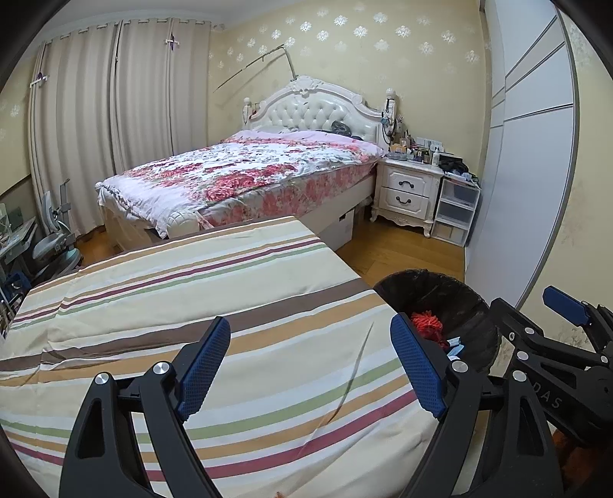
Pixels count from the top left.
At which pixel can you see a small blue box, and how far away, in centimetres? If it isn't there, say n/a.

n/a

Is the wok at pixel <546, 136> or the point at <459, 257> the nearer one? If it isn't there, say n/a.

n/a

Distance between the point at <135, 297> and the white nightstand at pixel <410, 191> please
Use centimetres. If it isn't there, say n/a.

184.7

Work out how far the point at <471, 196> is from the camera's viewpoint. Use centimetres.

146.3

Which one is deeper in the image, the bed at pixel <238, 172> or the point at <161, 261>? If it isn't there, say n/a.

bed at pixel <238, 172>

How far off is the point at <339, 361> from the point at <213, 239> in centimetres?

33.9

